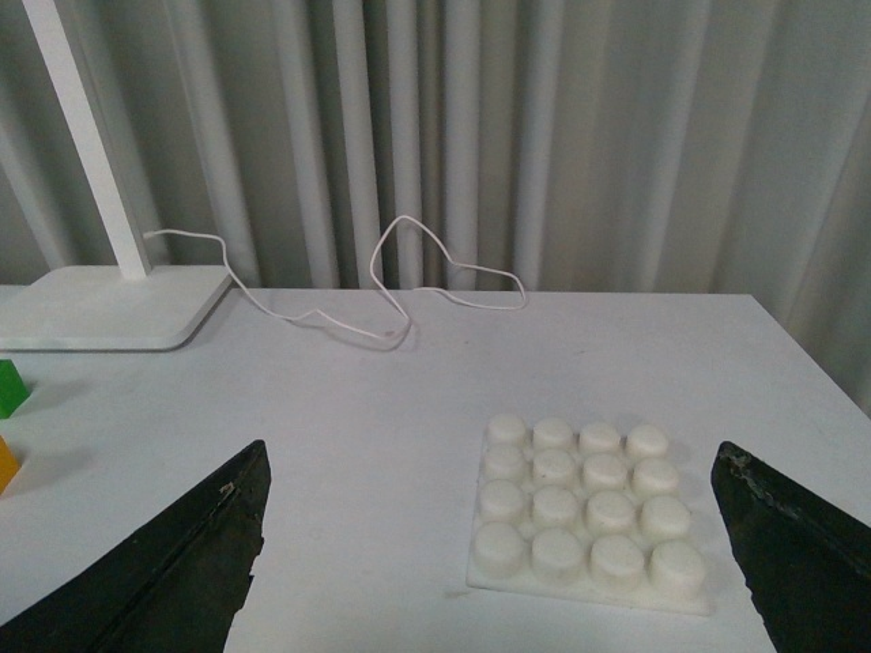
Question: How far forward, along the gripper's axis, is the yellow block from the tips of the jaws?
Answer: 191 millimeters

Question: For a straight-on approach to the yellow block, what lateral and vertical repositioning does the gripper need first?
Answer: left: 295 millimeters, down: 189 millimeters

